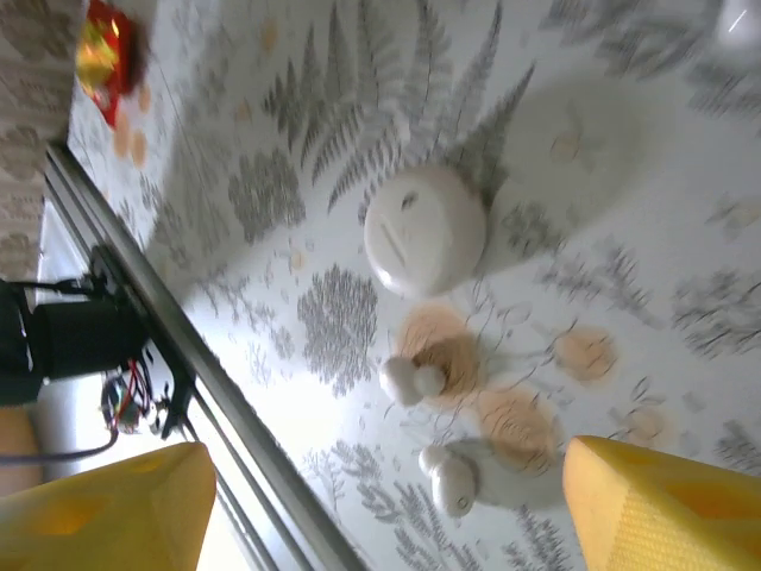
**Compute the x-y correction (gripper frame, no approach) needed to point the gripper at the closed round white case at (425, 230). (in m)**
right: 0.014 metres; up: 0.021 metres

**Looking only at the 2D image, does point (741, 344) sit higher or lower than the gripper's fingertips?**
higher

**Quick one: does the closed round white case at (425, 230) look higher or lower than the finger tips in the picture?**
higher

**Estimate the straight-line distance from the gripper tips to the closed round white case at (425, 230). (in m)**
0.088 metres

